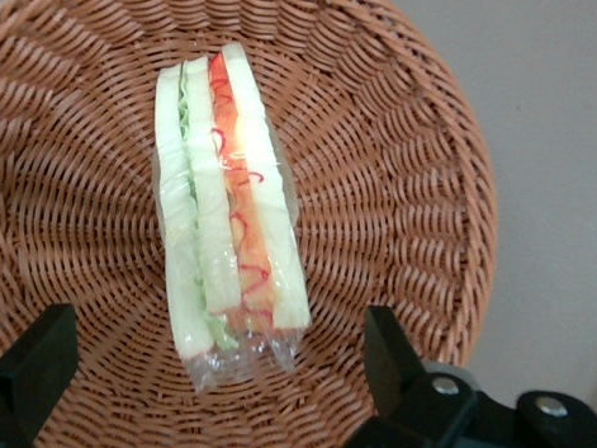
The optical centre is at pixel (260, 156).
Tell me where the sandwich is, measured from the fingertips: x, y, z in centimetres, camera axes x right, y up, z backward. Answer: (0.0, 3.2, -1.5)
